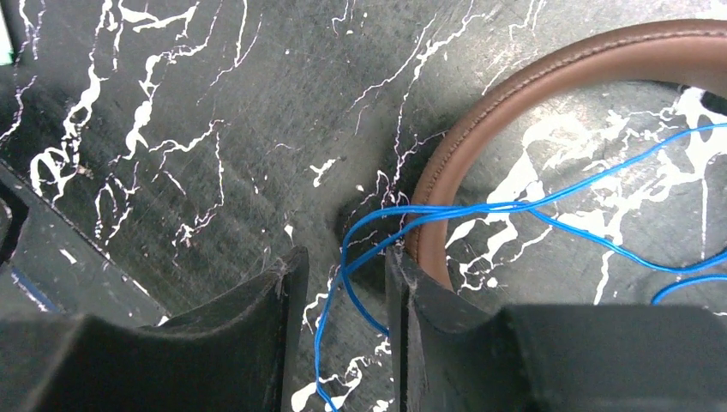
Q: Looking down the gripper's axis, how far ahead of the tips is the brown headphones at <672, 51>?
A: 0.021 metres
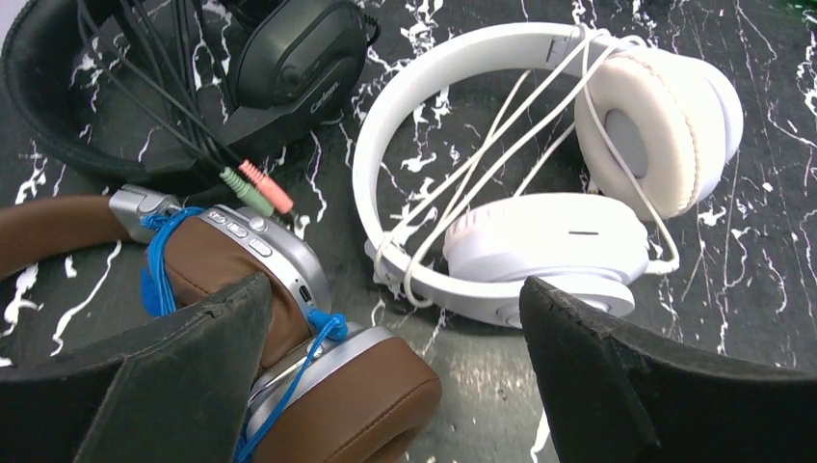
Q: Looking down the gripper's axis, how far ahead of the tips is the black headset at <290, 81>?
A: 0.092 metres
